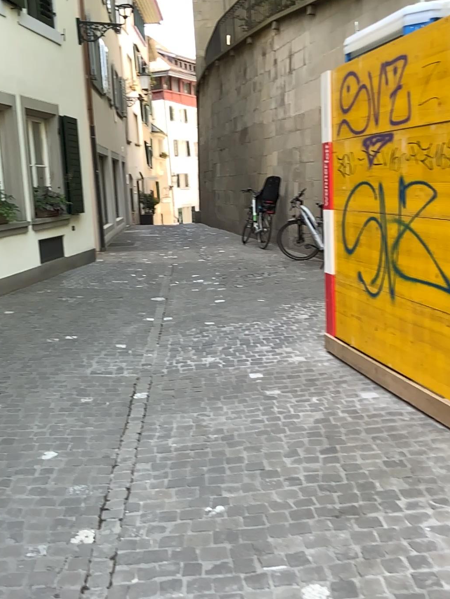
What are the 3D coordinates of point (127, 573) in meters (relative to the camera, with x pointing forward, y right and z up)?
(2.66, -0.38, -1.06)

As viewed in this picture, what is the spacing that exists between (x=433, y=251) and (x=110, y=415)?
221cm

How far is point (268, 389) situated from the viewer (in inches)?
191

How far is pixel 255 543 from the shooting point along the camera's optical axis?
282 cm

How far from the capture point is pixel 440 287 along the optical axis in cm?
390

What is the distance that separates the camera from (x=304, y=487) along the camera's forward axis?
329 cm

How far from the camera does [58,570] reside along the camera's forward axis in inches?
106

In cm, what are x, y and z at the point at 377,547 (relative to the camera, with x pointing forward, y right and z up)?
(274, 60, -97)

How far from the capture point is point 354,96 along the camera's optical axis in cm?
463

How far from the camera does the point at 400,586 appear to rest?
2.48 metres

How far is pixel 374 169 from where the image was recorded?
15.0 feet

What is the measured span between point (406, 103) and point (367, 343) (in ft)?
5.45

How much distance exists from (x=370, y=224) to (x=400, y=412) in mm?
1273

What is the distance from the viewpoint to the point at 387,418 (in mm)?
4096

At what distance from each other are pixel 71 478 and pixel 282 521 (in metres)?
1.16

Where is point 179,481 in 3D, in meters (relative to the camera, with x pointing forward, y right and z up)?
(3.46, -0.22, -0.91)
